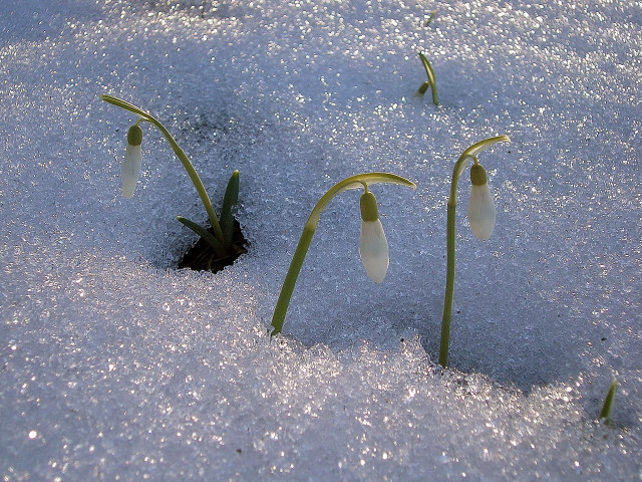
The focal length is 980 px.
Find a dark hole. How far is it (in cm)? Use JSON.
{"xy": [208, 255], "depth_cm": 37.7}
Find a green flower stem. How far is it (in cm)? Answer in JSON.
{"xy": [449, 242], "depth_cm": 30.4}
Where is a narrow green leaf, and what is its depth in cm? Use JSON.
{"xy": [228, 208], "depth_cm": 36.5}
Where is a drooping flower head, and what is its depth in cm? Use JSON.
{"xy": [372, 239], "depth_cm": 27.7}
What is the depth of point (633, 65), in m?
0.453
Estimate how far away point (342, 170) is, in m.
0.386
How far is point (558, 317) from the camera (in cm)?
33.6
